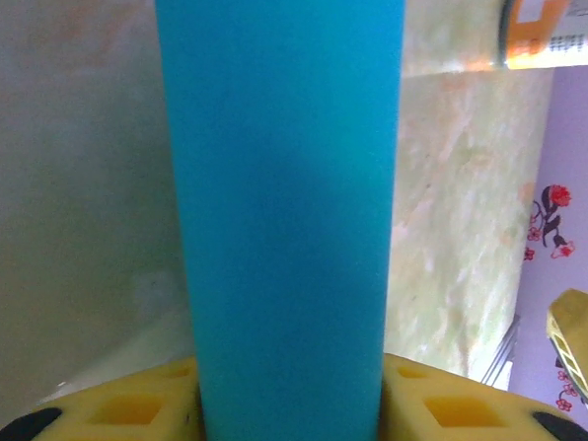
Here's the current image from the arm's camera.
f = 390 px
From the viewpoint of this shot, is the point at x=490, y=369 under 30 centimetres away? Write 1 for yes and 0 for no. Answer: 0
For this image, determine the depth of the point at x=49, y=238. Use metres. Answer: The camera is separated from the point at x=49, y=238 by 0.083 metres.
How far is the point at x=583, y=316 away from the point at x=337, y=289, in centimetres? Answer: The actual distance between the point at x=583, y=316 and the point at x=337, y=289 is close to 20.1 centimetres.
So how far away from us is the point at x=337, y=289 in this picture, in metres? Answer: Relative to the camera, the point at x=337, y=289 sits at a depth of 0.059 metres.
